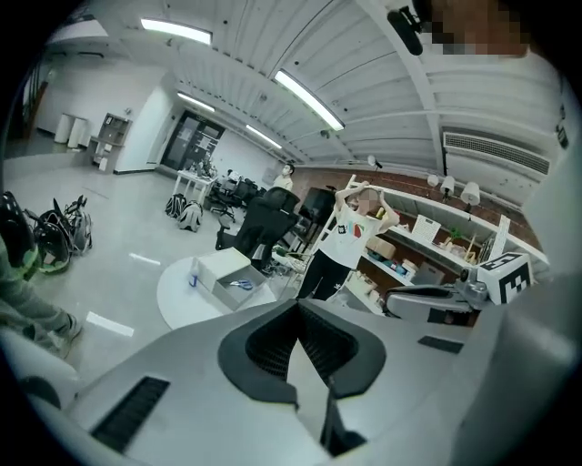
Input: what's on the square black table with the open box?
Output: the table with the open box is actually round and white, and there's something with blue handles in the box.
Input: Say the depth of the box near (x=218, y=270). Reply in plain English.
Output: The distance from the camera to the box near (x=218, y=270) is 0.5 m.
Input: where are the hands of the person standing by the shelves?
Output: they're raised up by their head.
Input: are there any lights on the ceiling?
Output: yes, there are
